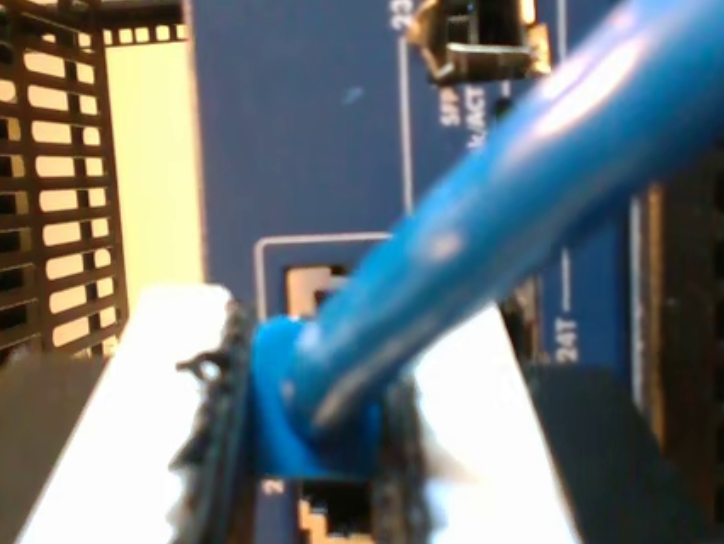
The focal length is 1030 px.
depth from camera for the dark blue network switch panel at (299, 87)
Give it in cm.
Around 10.7 cm.
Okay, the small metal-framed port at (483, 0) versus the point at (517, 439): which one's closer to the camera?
The point at (517, 439).
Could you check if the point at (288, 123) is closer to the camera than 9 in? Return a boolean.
True
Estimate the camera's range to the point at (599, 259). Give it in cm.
Around 10.5 cm.
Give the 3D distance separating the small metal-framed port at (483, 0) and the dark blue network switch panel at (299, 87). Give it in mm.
Around 20 mm.
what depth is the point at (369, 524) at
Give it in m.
Around 0.111 m.
